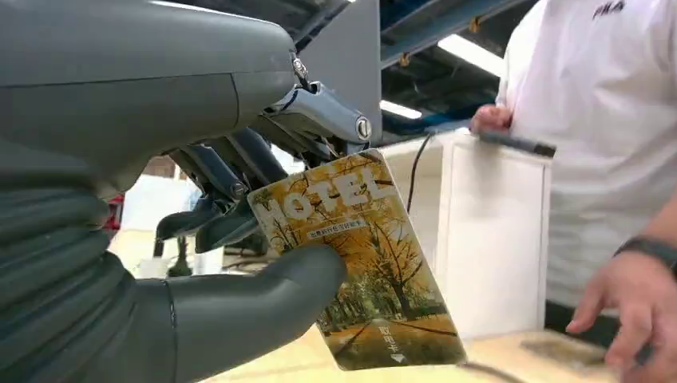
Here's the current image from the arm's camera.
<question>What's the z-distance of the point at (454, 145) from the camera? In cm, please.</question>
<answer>40.2</answer>
